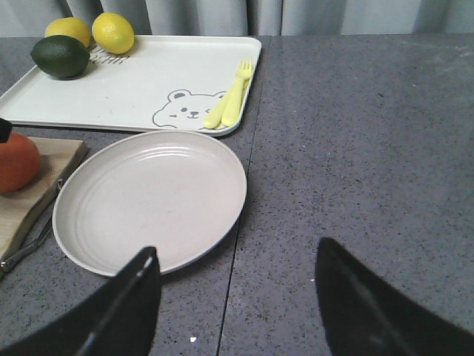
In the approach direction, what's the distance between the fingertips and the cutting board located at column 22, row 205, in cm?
26.0 cm
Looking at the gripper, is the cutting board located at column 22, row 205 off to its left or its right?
left
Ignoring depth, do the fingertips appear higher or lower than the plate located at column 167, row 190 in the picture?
lower
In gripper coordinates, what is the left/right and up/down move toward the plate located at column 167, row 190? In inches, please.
3.0 in to the left, 3.7 in down
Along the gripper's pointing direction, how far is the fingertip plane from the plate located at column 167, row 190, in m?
0.274 m
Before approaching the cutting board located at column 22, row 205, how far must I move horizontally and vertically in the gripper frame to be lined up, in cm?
23.0 cm to the left, 10.3 cm down
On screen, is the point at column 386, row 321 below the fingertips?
yes
